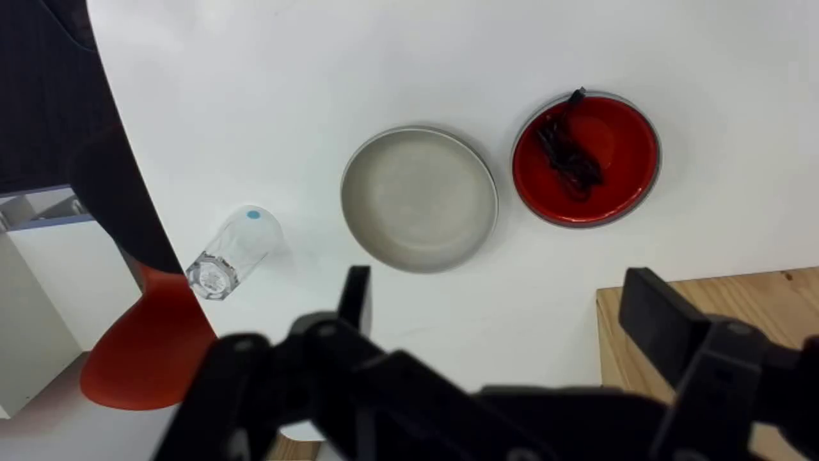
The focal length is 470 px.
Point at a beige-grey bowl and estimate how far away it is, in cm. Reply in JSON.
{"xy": [419, 198], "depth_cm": 69.1}
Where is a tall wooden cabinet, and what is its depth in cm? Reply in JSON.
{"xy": [748, 295], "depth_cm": 64.4}
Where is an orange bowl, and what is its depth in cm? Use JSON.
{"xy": [630, 186], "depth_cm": 58.4}
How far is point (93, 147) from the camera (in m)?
1.00
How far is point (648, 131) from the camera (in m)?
0.54
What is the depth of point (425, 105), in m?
0.64
